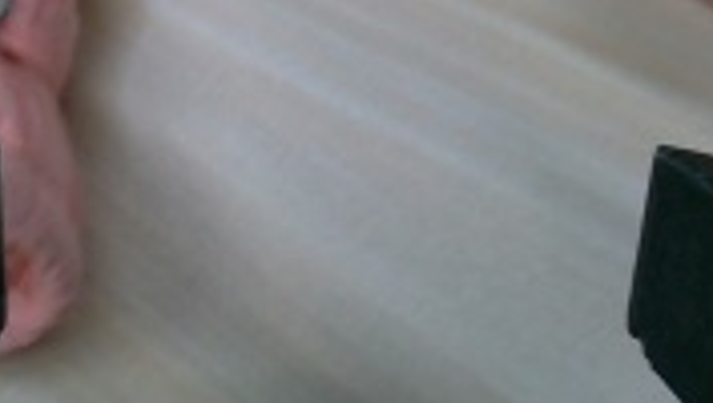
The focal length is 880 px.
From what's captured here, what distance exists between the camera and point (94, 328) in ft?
0.48

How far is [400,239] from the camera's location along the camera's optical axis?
15.3 cm

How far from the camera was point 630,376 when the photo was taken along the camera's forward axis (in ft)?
0.48

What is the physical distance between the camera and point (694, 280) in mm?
95

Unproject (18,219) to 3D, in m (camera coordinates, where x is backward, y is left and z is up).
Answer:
(-0.112, 0.045, -0.003)

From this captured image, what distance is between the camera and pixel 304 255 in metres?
0.15

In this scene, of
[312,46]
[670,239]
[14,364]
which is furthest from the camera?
[312,46]

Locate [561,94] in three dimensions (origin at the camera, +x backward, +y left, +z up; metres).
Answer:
(-0.164, -0.036, 0.020)

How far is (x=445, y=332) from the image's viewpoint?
147mm

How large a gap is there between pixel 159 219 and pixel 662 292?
0.09 meters

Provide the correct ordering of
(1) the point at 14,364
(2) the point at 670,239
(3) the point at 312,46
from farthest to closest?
(3) the point at 312,46 > (1) the point at 14,364 > (2) the point at 670,239

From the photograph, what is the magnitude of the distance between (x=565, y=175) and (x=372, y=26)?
0.04m

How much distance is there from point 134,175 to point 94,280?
0.067 ft

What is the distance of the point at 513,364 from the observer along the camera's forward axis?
14.6 cm

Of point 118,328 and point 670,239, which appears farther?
point 118,328

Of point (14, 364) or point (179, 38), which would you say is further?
point (179, 38)

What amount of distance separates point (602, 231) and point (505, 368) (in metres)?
0.03

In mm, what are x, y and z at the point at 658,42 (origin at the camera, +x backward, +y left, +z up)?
(-168, -55, 30)

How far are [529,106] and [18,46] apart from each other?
92mm

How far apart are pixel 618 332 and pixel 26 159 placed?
3.76 inches

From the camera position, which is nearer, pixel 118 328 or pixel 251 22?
pixel 118 328

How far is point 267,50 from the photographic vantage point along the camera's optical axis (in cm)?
16.6

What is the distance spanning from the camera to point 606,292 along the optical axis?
0.15 m
